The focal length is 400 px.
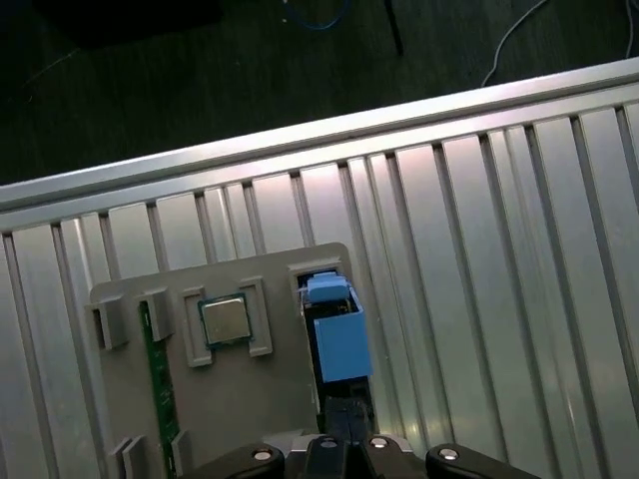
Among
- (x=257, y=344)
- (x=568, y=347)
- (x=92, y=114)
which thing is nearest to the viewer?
(x=257, y=344)

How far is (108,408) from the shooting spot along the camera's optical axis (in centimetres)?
31.0

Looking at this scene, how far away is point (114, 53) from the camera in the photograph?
1135 millimetres

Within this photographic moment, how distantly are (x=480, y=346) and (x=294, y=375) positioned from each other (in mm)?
154

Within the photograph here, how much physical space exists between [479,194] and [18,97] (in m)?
1.344

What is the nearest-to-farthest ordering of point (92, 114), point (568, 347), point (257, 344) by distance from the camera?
point (257, 344) < point (568, 347) < point (92, 114)

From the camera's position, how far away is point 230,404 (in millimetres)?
308

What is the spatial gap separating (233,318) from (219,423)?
86 mm

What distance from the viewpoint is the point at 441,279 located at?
0.321 metres

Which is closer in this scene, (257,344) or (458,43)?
(257,344)

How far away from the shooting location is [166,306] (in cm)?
30.4

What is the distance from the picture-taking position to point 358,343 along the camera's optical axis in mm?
162

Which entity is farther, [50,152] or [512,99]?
[50,152]

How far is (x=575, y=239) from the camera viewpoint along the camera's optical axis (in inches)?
12.74

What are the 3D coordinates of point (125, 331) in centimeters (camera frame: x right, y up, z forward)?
(-15.1, -6.8, 30.5)

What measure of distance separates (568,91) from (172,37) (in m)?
1.135

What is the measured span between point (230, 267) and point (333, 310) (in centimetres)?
16.6

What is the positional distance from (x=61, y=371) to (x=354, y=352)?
274 millimetres

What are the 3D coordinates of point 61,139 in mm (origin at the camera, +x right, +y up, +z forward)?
(-749, 304, 1133)

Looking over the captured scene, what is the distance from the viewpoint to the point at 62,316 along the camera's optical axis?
31.3 cm

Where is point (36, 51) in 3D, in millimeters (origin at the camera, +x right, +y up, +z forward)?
(-820, 558, 1131)

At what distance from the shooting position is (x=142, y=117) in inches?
44.63
